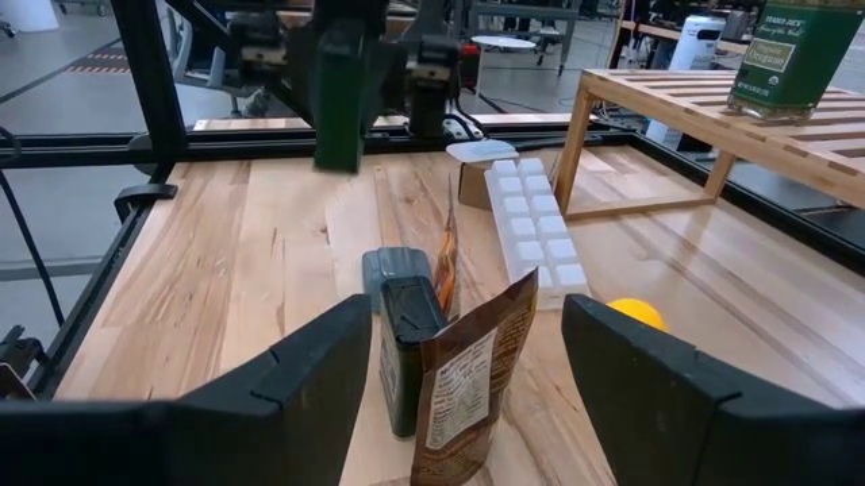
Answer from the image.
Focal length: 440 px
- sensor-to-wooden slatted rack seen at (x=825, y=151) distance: 262 mm.
